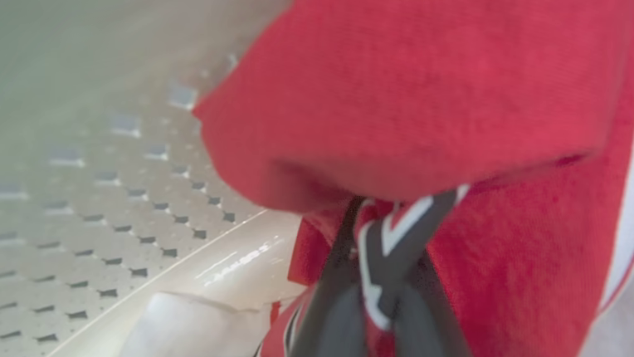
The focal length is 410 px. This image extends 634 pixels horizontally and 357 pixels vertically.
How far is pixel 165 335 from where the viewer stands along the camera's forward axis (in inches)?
6.95

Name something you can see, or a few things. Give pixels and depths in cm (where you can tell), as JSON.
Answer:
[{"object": "clothing", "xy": [440, 56]}, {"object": "basket", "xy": [25, 222], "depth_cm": 10.1}]

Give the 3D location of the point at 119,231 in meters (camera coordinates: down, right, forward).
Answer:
(0.015, -0.056, 0.128)

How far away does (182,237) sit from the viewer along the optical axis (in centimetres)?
15.4

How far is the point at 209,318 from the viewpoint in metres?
0.178

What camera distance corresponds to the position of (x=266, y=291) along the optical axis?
180 millimetres

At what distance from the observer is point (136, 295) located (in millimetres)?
172

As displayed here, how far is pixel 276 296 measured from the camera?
0.591ft

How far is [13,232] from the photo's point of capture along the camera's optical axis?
10.1 cm

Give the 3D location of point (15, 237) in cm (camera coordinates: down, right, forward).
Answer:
(1.3, -6.8, 10.3)

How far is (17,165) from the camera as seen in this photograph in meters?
0.087
